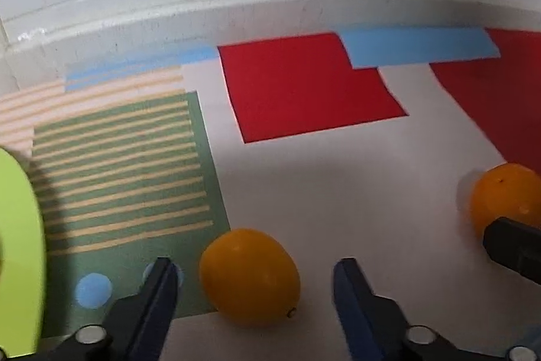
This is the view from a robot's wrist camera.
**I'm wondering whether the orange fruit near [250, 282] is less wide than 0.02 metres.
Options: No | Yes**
No

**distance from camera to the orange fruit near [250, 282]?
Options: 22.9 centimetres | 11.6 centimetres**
11.6 centimetres

